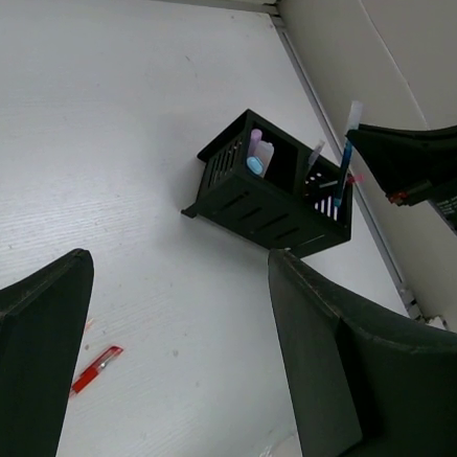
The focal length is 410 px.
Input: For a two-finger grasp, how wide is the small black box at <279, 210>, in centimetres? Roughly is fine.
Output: 15 centimetres or so.
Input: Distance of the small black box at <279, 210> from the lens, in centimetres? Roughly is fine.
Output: Close to 50 centimetres.
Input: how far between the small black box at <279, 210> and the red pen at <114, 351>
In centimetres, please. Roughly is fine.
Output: Around 25 centimetres, point to point.
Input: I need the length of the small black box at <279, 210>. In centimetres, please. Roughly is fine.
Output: I'd put the small black box at <279, 210> at 23 centimetres.
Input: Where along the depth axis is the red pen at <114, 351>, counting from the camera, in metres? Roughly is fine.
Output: Somewhere near 0.45 metres.
